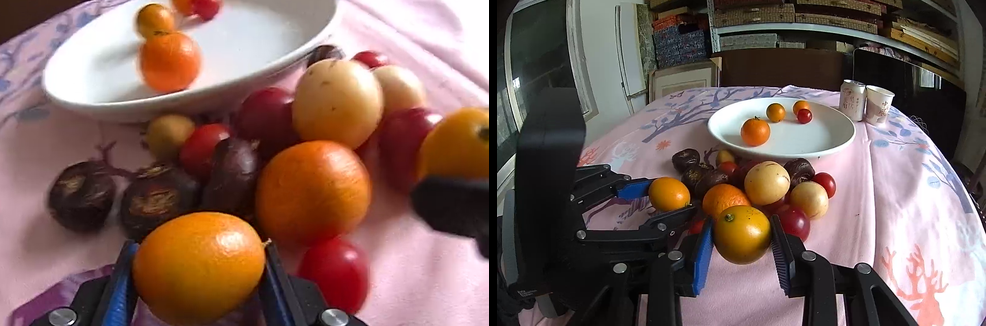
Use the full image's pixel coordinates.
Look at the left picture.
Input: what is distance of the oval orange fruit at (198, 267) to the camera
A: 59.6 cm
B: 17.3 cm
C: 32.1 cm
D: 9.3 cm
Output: D: 9.3 cm
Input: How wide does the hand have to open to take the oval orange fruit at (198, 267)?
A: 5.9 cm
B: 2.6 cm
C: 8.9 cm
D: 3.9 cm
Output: D: 3.9 cm
